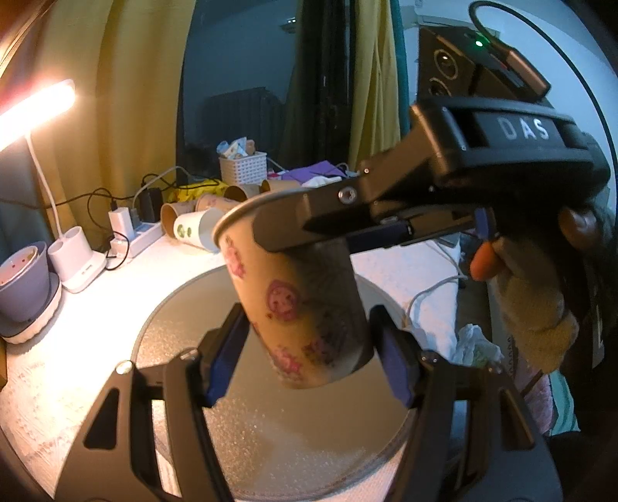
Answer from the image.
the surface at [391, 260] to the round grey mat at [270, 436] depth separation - 229 mm.
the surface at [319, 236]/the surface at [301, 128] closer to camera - The surface at [319, 236].
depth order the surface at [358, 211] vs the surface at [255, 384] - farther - The surface at [255, 384].
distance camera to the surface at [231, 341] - 88 mm.
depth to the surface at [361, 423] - 152 mm.
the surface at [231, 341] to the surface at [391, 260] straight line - 328 mm.
